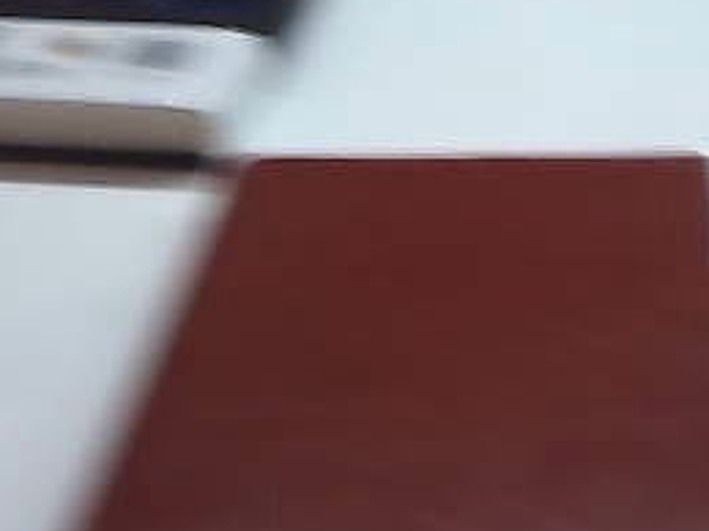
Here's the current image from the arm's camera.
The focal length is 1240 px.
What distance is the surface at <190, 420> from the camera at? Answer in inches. 11.4 in
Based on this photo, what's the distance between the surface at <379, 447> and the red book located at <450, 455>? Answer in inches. 0.6 in
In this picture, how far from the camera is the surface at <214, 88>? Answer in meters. 0.409 m
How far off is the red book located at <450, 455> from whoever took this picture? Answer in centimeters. 27.1 cm
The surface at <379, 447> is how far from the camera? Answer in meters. 0.275 m
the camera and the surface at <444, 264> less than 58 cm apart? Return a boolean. true
